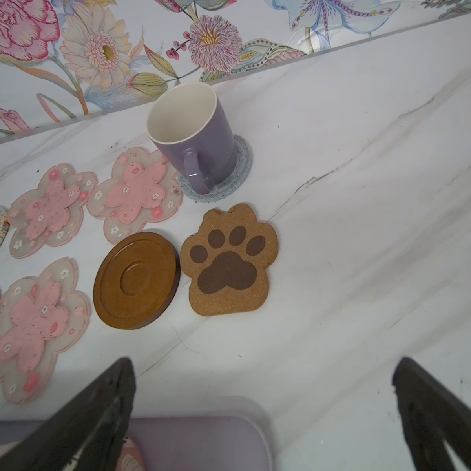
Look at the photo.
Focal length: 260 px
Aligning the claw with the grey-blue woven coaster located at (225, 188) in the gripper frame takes 4 cm left and 3 cm down.
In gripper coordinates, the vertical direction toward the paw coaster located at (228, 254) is down.
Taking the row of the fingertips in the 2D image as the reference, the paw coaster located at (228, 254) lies above it.
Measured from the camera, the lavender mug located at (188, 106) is 32 cm away.
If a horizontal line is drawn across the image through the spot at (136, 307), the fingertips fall below it.
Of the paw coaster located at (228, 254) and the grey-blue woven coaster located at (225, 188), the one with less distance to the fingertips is the paw coaster.
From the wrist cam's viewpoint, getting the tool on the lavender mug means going up.
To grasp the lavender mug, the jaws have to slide left.
